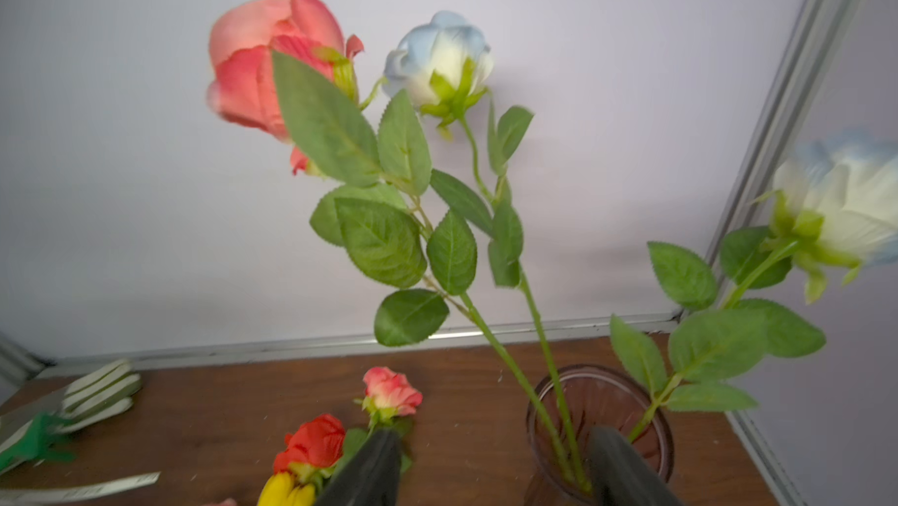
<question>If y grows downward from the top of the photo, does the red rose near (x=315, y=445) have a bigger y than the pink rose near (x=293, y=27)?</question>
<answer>yes</answer>
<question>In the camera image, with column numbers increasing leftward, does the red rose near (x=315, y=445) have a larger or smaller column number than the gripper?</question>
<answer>larger</answer>
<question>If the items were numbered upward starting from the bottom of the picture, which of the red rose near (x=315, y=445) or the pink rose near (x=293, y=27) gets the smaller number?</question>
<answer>the red rose</answer>
